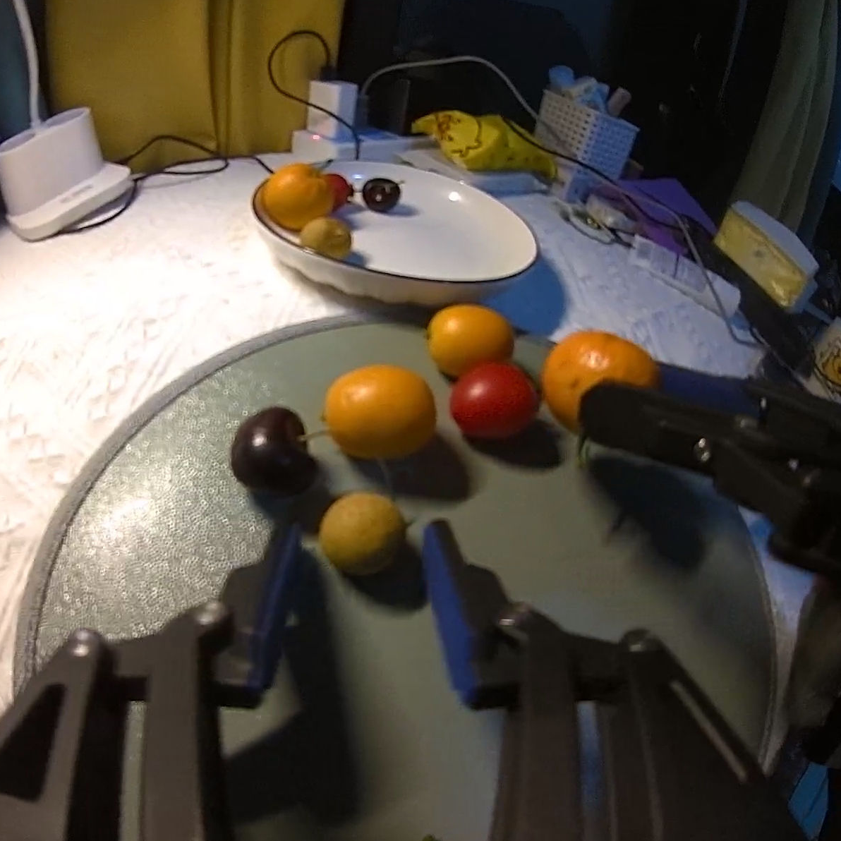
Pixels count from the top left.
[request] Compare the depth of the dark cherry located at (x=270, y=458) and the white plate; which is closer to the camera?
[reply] the dark cherry
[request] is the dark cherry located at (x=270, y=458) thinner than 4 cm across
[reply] yes
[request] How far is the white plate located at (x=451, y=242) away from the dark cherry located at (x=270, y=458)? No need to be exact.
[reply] 21 cm
